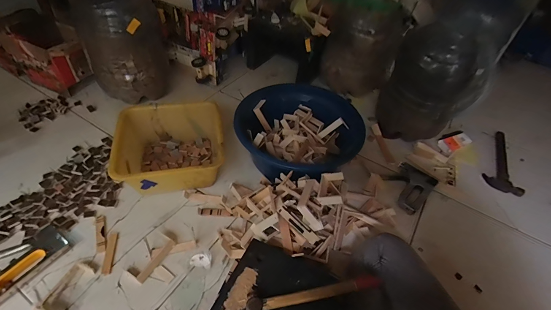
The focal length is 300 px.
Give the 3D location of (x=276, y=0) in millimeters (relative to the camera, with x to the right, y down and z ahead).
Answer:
(3, -623, 1198)

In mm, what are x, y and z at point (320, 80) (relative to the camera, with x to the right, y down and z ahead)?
(174, -284, 1139)

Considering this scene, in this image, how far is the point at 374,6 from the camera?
119.9 cm

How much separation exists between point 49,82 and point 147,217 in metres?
0.647

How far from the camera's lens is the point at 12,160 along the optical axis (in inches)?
32.40

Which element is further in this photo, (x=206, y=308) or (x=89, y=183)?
(x=89, y=183)

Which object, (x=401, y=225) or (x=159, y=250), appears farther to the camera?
(x=401, y=225)

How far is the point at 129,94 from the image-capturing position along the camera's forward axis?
96.3 centimetres

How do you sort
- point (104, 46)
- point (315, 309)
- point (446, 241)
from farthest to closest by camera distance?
point (104, 46)
point (446, 241)
point (315, 309)

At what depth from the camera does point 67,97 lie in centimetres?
101.4

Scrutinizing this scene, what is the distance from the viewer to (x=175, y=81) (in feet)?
3.933

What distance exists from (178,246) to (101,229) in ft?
0.634

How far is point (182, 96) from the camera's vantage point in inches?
48.67

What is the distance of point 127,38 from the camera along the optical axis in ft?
2.818

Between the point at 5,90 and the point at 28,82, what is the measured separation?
0.069 meters

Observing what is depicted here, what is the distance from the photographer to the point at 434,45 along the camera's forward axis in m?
0.771

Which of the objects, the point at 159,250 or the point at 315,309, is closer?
the point at 315,309

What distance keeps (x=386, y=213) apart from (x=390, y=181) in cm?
14.3

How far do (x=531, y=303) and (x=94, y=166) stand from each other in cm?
112.4

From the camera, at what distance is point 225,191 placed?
799mm

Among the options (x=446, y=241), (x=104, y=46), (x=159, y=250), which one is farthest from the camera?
(x=104, y=46)

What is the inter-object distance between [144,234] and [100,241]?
0.095m

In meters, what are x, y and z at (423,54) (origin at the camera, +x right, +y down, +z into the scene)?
(0.401, -0.272, 0.804)
